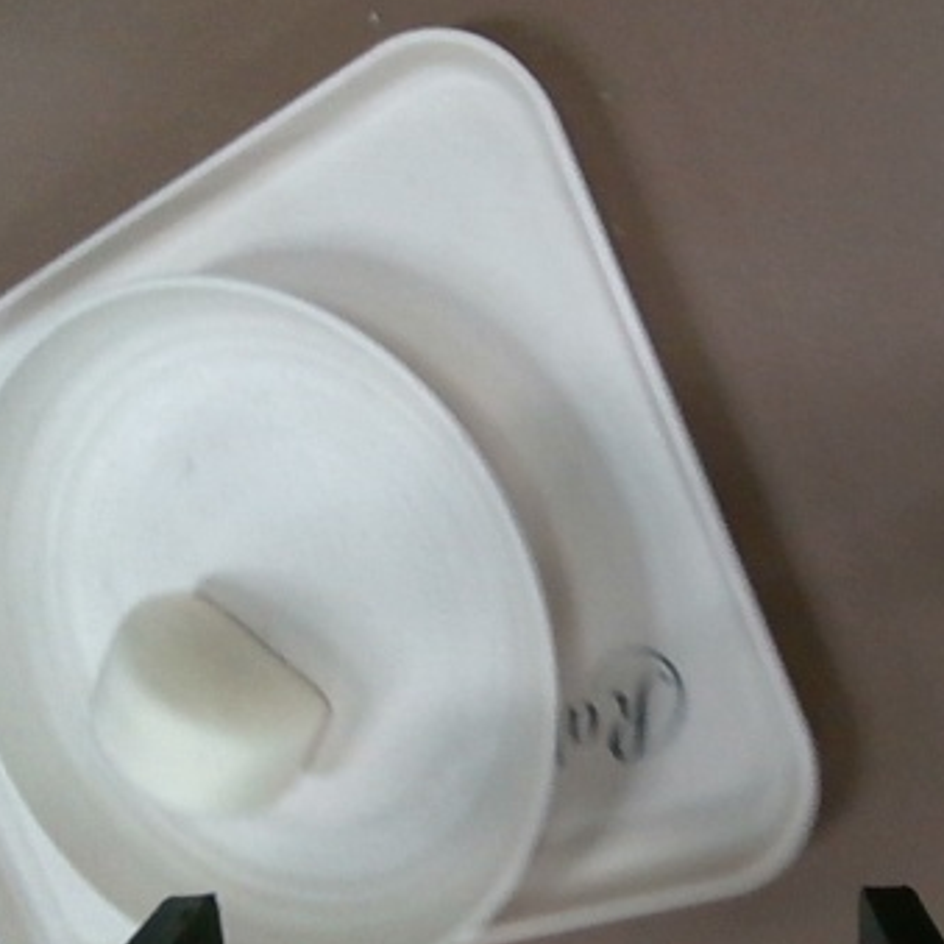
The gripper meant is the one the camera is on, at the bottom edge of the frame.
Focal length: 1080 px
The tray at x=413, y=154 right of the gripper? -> nope
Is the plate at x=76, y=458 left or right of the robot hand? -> The plate at x=76, y=458? left.
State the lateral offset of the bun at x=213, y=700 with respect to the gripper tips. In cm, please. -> Estimate: 10.3 cm left.
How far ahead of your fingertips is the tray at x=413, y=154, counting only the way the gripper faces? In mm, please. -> Something like 120 mm.
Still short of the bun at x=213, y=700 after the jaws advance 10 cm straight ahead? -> yep
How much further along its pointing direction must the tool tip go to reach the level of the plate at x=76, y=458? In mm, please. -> 173 mm in the pointing direction.
